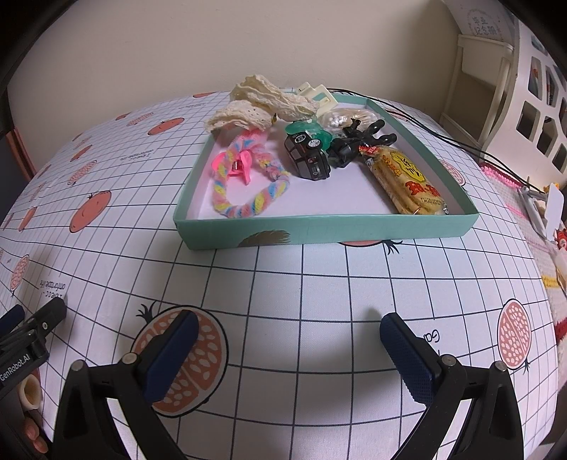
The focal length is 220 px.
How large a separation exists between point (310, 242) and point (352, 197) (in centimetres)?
6.2

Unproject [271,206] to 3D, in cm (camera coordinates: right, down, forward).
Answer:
(-1.2, -3.3, 16.3)

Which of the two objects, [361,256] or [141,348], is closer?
[141,348]

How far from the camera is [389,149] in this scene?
17.5 centimetres

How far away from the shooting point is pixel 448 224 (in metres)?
0.132

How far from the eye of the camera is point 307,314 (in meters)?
0.117

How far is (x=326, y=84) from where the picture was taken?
1.418ft

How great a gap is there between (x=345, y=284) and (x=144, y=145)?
1.128ft

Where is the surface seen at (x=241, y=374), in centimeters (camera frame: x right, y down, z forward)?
(-2.4, 6.4, 9.7)

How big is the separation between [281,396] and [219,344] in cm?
4.3

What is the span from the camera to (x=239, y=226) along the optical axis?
122 mm

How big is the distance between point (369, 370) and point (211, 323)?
0.296ft

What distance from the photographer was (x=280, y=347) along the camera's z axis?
10.6cm

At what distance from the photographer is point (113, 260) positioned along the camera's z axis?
0.445 ft

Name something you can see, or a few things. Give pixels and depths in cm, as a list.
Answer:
- tray (319, 230): 13.3 cm
- car (308, 156): 16.0 cm

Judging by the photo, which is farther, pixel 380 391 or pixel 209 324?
pixel 209 324

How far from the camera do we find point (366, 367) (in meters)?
0.098

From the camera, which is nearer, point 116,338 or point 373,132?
point 116,338
